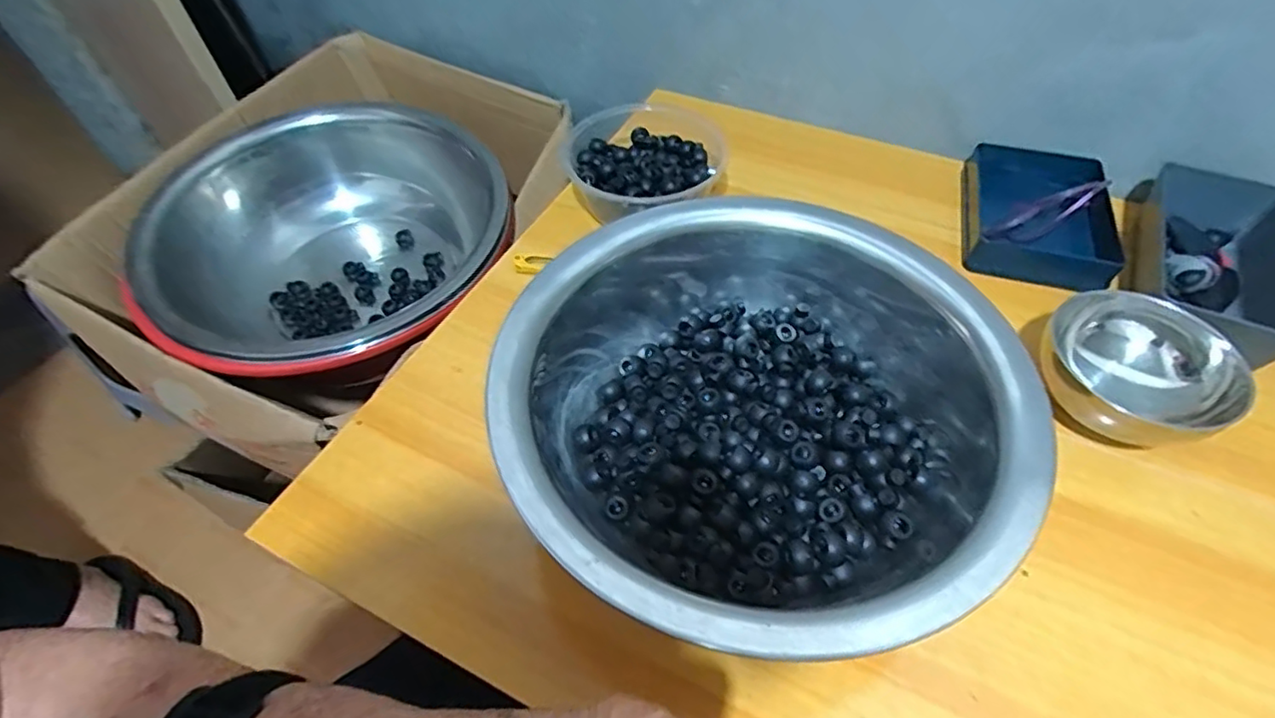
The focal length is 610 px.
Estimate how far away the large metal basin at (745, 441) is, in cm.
37.2
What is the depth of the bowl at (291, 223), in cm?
62.3
